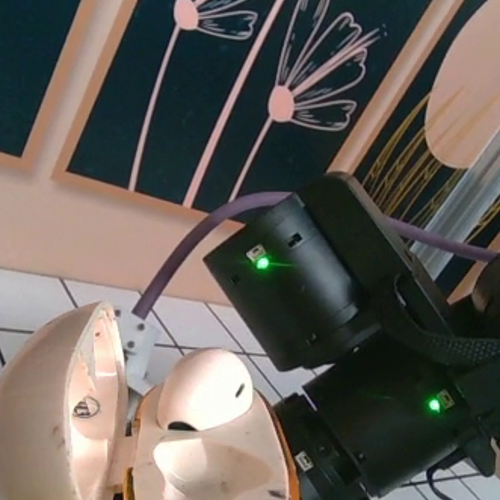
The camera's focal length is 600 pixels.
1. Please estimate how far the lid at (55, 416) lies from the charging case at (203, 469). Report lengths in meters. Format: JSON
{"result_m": 0.025}
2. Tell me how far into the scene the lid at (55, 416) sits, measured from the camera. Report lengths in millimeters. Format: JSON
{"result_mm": 69}
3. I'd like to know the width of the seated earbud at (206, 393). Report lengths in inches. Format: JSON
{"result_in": 0.6}
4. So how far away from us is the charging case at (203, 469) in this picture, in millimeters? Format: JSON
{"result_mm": 84}
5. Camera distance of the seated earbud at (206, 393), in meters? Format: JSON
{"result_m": 0.092}
